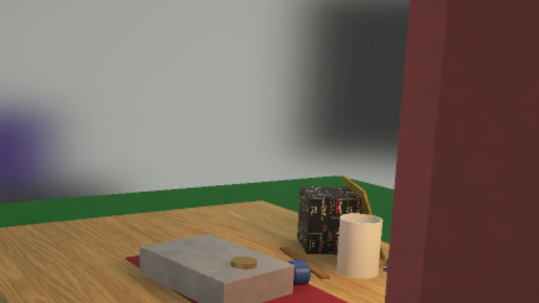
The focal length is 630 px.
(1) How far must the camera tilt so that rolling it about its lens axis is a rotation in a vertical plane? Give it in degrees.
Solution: About 8°
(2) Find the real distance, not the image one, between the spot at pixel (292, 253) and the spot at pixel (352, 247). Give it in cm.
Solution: About 15.2 cm
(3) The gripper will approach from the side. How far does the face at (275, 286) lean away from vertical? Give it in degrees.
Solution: About 0°
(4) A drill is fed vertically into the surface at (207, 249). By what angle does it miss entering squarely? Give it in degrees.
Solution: About 0°
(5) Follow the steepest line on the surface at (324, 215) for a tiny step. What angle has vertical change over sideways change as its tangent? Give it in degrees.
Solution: About 90°
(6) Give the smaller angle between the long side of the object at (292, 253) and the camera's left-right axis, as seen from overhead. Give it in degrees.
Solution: About 68°
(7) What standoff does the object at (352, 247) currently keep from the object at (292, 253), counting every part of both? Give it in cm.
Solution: About 3.0 cm
